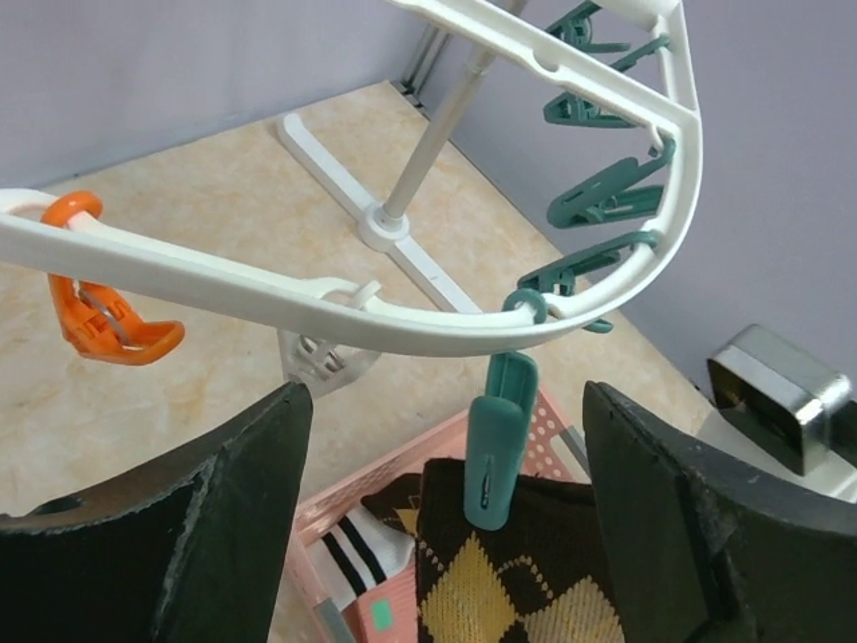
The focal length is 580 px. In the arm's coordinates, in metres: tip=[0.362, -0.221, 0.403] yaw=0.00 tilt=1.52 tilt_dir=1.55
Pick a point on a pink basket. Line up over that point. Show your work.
Pink basket: at (346, 489)
Where the gripper would land: (235, 630)
Gap right in the picture ≈ 0.057 m
Gap up in the picture ≈ 0.094 m
Picture right, in the arm's axes = (cos(yaw), sin(yaw)) = (cos(0.00), sin(0.00)) = (1.000, 0.000)
Picture up, in the arm's axes = (-sin(yaw), cos(yaw)) = (0.000, 1.000)
Move = gap right × picture right + gap up × picture up = 0.057 × (1.000, 0.000) + 0.094 × (0.000, 1.000) = (0.057, 0.094) m
New position = tip + move = (0.362, -0.221) + (0.057, 0.094) = (0.419, -0.127) m
Length of the move = √(0.057² + 0.094²) = 0.110 m
Lined up before the move (within 0.02 m)? 0.110 ≥ 0.02, so no
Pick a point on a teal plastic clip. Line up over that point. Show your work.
Teal plastic clip: at (500, 411)
Where the gripper would land: (235, 630)
Gap right in the picture ≈ 0.024 m
Gap up in the picture ≈ 0.006 m
Picture right, in the arm's axes = (cos(yaw), sin(yaw)) = (cos(0.00), sin(0.00)) = (1.000, 0.000)
Picture up, in the arm's axes = (-sin(yaw), cos(yaw)) = (0.000, 1.000)
Move = gap right × picture right + gap up × picture up = 0.024 × (1.000, 0.000) + 0.006 × (0.000, 1.000) = (0.024, 0.006) m
New position = tip + move = (0.362, -0.221) + (0.024, 0.006) = (0.386, -0.215) m
Length of the move = √(0.024² + 0.006²) = 0.025 m
Lined up before the move (within 0.02 m)? 0.025 ≥ 0.02, so no
